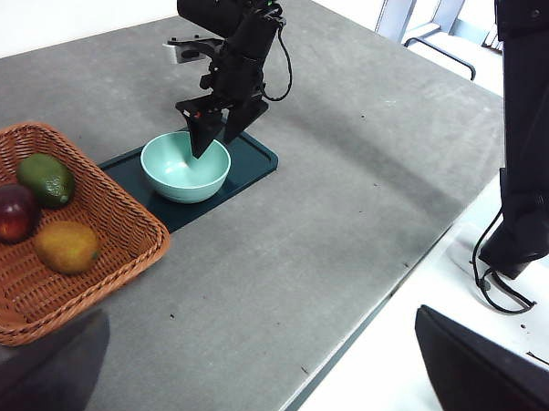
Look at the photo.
Along the gripper's pointing direction, the orange-brown fruit lies ahead of the fingertips by 11.8in.
Along the gripper's pointing direction, the dark red-purple fruit lies ahead of the fingertips by 12.9in.
Measured against the claw, the dark red-purple fruit lies left.
